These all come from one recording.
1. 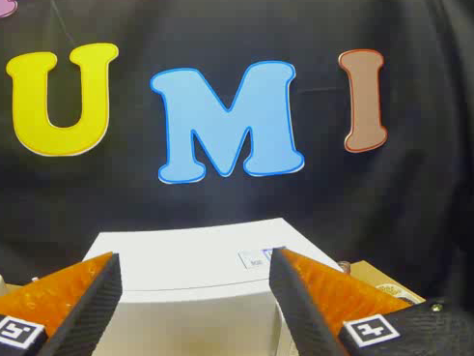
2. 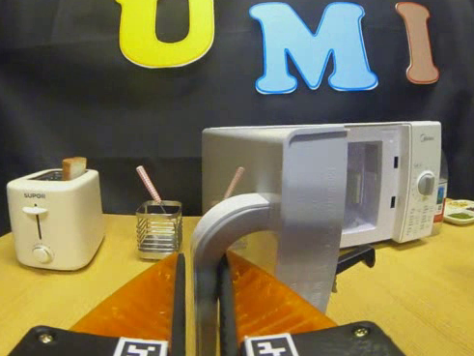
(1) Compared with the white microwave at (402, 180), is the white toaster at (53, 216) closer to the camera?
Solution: yes
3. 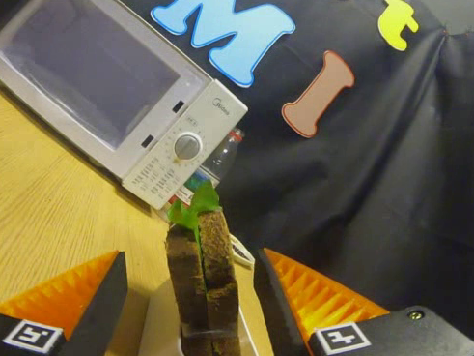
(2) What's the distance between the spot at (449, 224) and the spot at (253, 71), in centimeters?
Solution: 79.8
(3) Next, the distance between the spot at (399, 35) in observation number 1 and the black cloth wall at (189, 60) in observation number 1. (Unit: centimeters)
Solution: 61.7
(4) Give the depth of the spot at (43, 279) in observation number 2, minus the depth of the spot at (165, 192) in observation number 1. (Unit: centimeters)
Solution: -33.7
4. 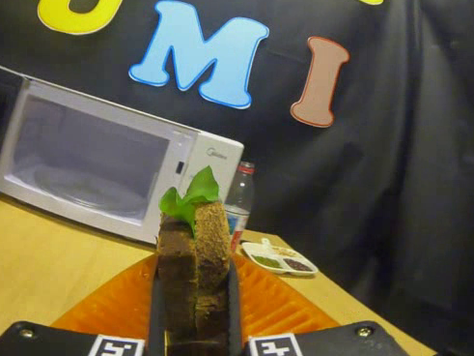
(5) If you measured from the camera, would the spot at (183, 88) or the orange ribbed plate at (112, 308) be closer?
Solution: orange ribbed plate at (112, 308)
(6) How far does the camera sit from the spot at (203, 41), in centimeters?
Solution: 78.6
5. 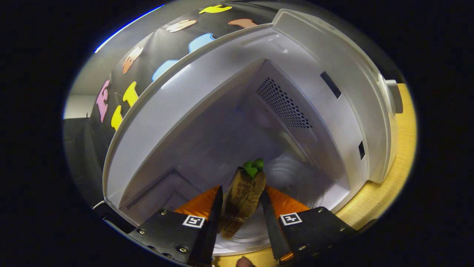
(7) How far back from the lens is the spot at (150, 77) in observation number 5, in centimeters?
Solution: 34.8
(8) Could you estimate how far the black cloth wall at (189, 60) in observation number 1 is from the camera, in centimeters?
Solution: 67.6
